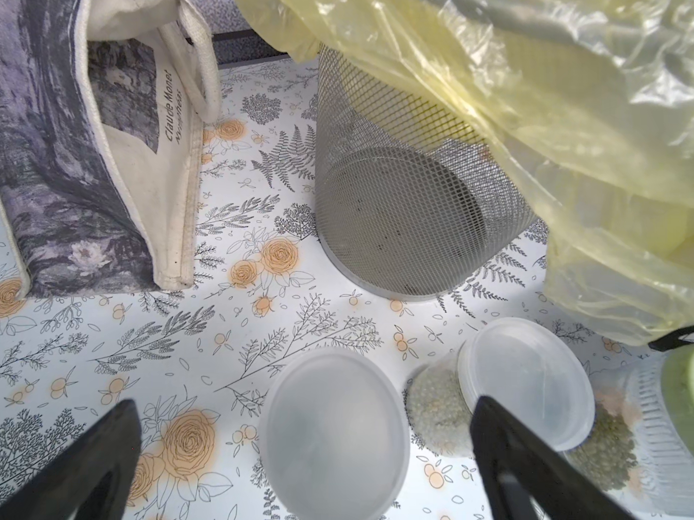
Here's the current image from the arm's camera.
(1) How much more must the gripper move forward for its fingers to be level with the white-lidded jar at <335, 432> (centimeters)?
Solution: 1.4 cm
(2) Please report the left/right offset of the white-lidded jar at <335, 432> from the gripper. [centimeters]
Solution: 1.2 cm to the right
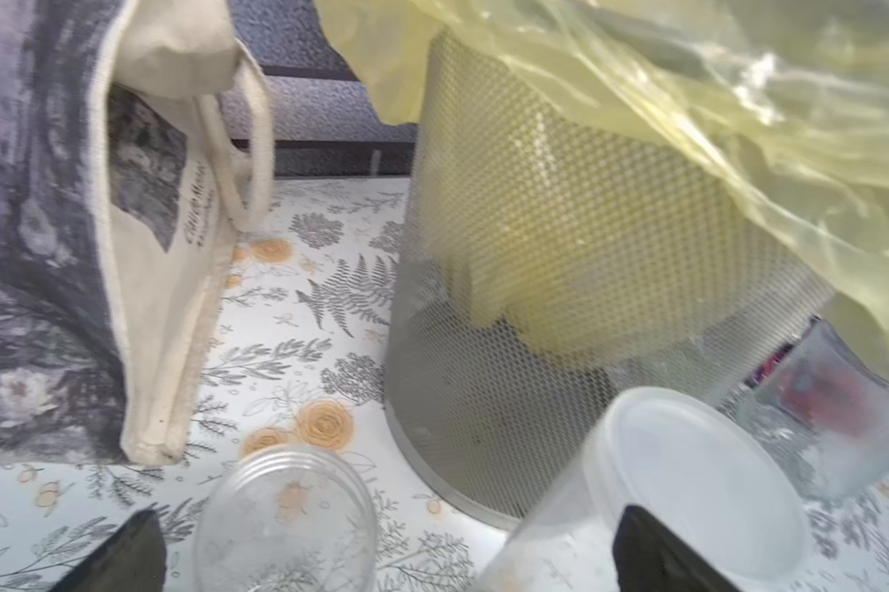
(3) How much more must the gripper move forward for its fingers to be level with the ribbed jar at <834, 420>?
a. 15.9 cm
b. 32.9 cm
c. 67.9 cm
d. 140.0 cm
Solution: a.
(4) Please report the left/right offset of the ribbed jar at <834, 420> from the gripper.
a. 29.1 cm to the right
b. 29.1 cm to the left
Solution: a.
